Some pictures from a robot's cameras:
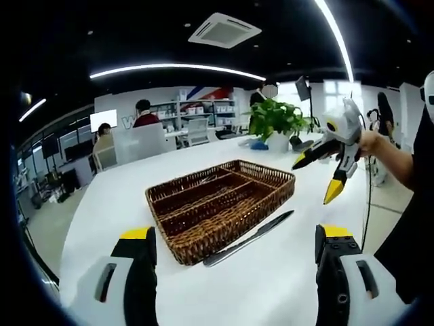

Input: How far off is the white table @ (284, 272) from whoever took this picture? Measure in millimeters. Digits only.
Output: 164
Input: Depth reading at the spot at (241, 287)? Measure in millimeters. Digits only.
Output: 149
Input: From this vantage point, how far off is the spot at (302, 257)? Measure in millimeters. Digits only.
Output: 183
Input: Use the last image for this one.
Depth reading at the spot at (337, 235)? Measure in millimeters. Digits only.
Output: 74
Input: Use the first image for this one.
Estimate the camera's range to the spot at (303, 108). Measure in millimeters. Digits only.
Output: 3999
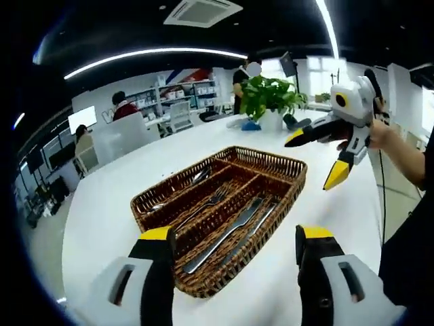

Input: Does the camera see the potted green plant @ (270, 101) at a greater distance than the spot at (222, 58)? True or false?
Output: False
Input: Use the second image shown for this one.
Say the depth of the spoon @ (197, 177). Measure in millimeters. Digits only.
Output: 378
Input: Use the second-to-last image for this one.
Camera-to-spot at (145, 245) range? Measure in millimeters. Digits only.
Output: 69
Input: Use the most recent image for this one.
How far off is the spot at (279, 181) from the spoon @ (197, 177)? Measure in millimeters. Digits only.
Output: 212
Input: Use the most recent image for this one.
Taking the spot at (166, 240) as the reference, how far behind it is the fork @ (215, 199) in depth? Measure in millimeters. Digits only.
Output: 230
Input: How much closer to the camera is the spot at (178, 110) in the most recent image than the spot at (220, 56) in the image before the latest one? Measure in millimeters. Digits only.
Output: 641
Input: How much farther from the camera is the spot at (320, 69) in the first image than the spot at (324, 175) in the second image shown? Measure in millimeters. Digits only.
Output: 2478
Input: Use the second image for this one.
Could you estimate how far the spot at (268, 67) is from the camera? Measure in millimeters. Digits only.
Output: 4037
